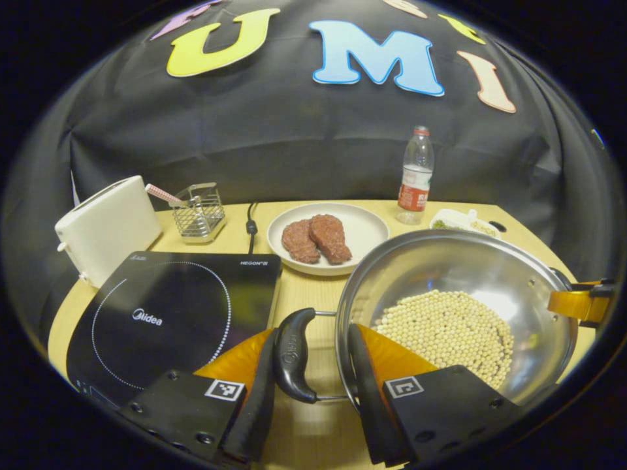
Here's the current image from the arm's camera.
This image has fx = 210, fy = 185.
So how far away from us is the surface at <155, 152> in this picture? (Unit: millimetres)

Around 431 millimetres.

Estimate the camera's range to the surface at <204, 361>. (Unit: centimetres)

12.9 centimetres, roughly.

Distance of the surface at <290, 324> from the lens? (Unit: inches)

Looks like 4.9 inches.

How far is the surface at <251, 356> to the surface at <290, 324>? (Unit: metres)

About 0.037 metres.

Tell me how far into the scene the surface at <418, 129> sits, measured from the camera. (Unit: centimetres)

Its depth is about 33.1 centimetres.

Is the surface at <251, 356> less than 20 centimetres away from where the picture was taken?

yes

